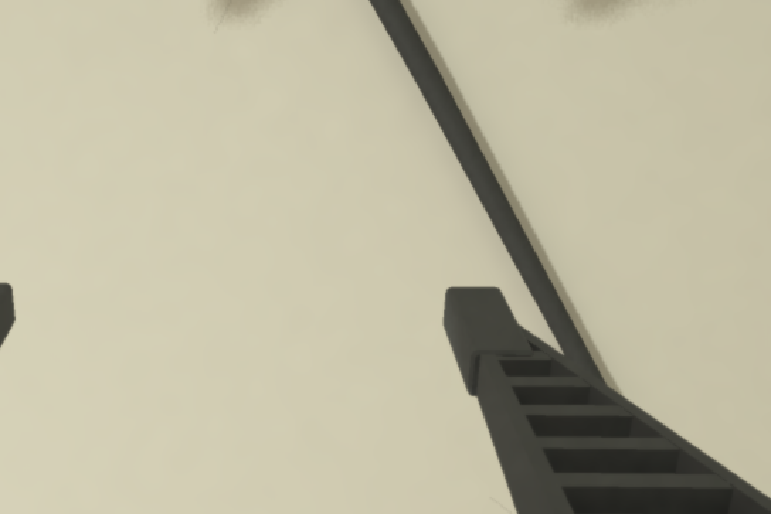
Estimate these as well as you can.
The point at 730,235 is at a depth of 0.228 m.
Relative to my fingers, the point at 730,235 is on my right.
